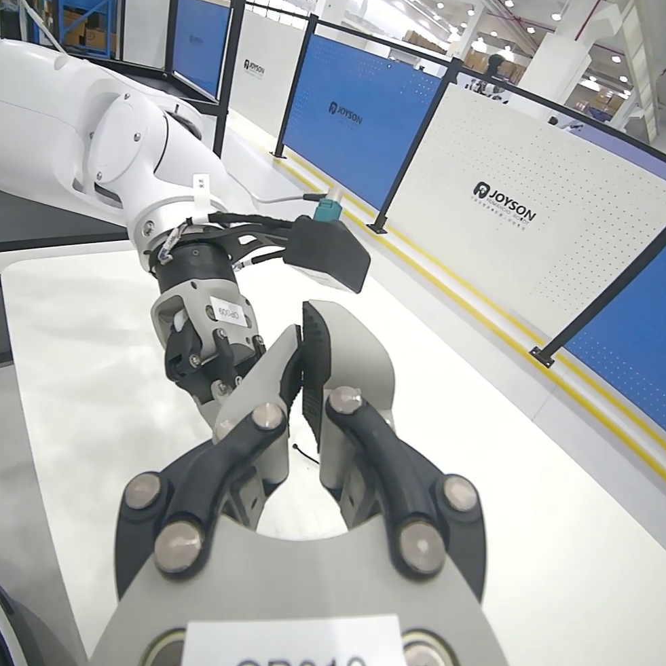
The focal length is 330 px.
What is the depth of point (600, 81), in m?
4.208
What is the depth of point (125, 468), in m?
0.285
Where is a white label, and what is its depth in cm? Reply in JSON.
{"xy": [371, 641], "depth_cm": 4.7}
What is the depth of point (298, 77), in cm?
240.0
